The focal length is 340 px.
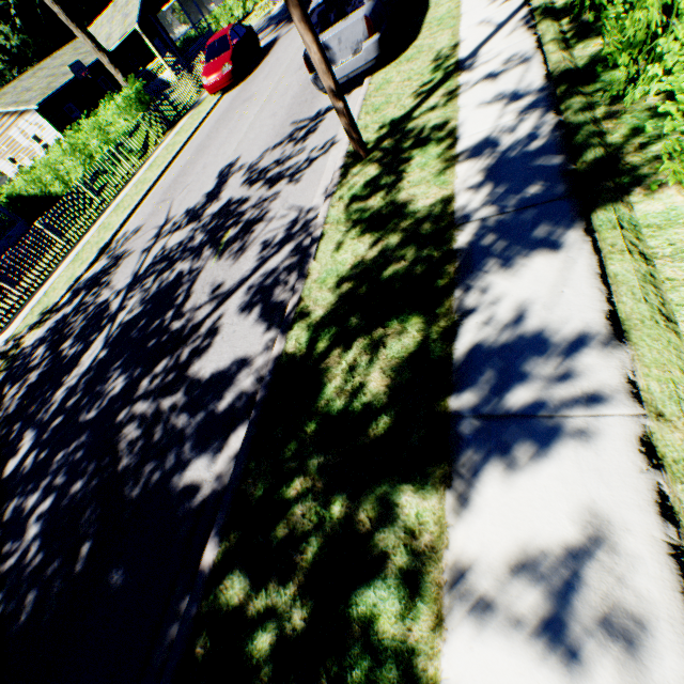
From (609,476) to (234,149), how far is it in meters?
11.5

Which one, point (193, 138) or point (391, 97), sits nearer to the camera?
point (391, 97)

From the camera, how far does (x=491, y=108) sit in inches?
187

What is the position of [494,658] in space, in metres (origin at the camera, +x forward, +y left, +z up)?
(1.84, -0.82, -1.71)

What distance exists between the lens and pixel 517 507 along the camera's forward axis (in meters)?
2.16

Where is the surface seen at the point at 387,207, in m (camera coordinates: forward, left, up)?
(4.61, -0.61, 1.81)

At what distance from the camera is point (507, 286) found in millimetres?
3068

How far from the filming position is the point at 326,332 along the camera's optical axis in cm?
384

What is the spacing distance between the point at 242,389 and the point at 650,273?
4.05 meters

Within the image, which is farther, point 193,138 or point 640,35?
point 193,138

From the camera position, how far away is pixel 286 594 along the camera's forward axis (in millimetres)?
2514

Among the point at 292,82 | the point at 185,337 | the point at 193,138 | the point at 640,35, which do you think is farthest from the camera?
the point at 193,138

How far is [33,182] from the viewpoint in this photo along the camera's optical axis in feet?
69.9

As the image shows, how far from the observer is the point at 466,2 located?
7461mm

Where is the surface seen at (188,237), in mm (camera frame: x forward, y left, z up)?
(7887, 3537, 2403)

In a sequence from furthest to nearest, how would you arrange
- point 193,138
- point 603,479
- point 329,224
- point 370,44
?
point 193,138, point 370,44, point 329,224, point 603,479

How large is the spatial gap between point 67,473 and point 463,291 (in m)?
5.86

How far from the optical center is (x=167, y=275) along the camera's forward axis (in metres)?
7.25

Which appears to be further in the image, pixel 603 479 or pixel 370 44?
pixel 370 44

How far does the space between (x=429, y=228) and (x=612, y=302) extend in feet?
6.67

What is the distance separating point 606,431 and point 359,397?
1.81 metres

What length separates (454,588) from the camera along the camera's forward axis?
6.84 ft

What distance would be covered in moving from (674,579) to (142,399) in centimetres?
572
